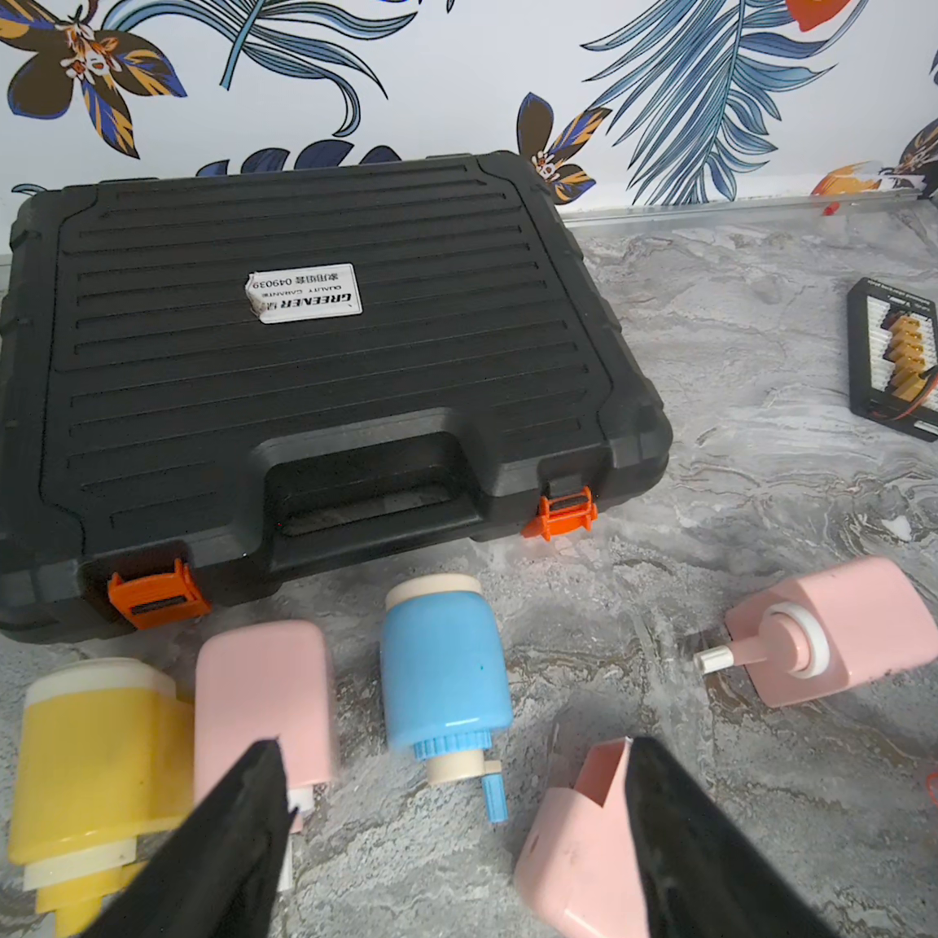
1. In the left-right direction, how far is the blue sharpener from the fingers?
Left by 0.6 cm.
2. So is the black case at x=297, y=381 left of the fingers, or right of them?
Left.
3. From where this photo was taken, how far away is the black case?
30.3 cm.
4. How much more must the gripper move forward for its fingers to be level with the blue sharpener?
10.8 cm.
